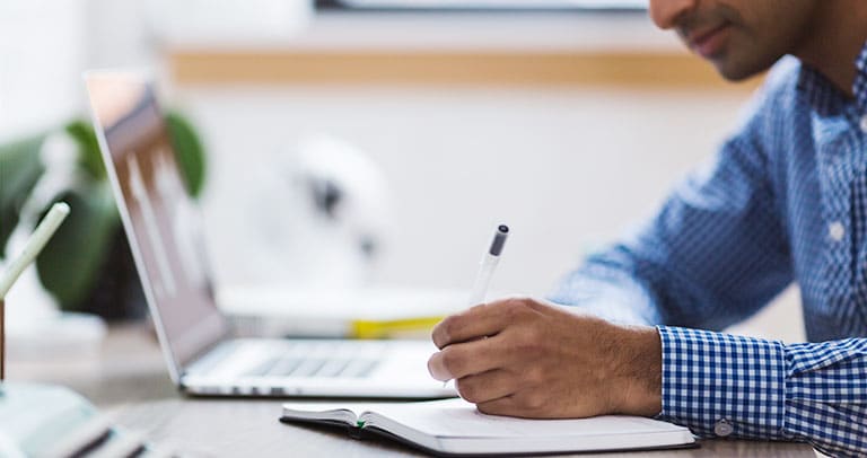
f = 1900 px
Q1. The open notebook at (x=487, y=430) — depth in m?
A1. 1.19

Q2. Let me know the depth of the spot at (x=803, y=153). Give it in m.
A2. 1.70

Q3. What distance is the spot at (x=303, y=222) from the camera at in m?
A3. 2.13

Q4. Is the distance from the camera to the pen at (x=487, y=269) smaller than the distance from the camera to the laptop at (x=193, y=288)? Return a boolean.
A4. true

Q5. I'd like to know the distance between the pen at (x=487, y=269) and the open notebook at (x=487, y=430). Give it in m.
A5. 0.14

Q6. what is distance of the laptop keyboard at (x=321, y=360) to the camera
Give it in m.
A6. 1.52

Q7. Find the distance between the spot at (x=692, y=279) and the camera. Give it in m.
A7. 1.78

